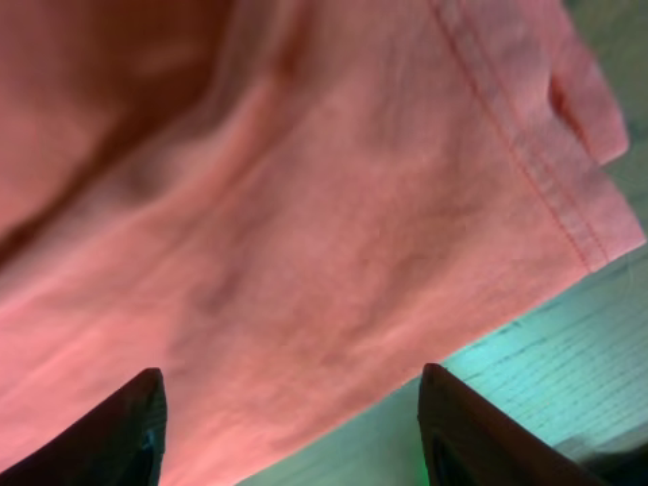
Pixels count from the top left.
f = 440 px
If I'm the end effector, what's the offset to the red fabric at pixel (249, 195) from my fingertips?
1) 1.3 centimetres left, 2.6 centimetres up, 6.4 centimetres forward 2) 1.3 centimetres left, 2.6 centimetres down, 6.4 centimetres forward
1
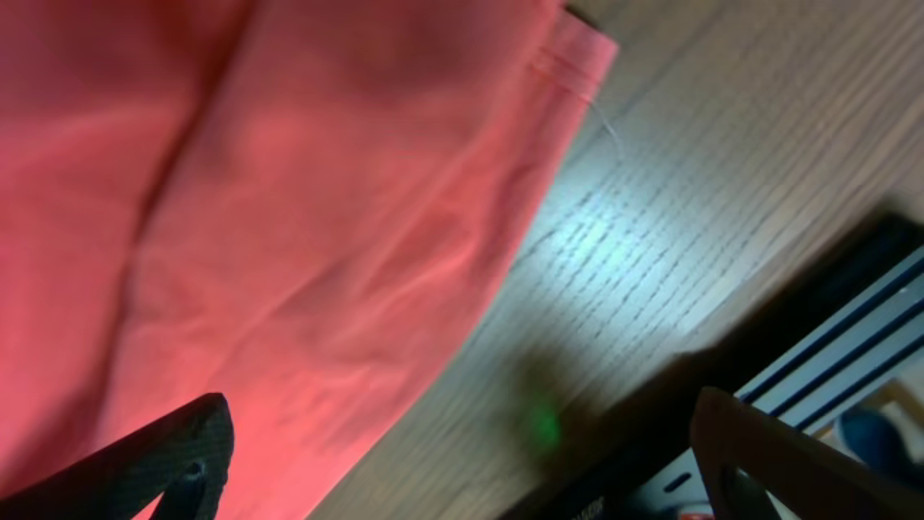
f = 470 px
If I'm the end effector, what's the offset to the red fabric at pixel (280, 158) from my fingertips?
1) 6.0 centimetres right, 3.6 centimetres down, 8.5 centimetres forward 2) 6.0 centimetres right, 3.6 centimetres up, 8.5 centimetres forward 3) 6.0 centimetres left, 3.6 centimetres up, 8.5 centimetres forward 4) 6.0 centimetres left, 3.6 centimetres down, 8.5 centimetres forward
3
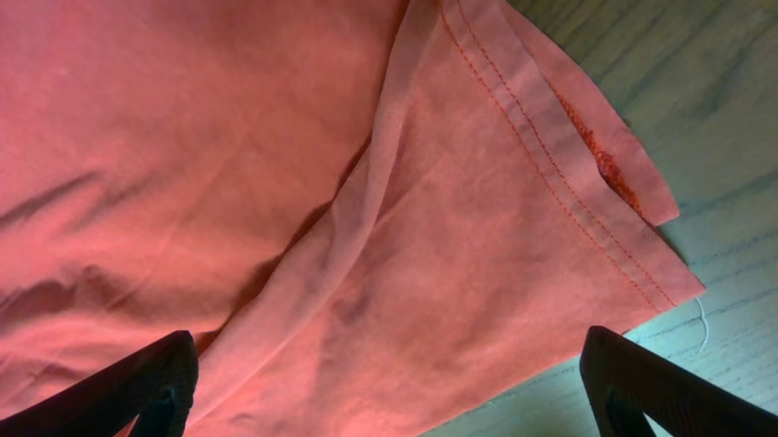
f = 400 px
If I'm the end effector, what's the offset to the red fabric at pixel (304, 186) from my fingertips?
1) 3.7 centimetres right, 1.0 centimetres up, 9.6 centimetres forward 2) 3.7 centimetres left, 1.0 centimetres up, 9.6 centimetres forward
2
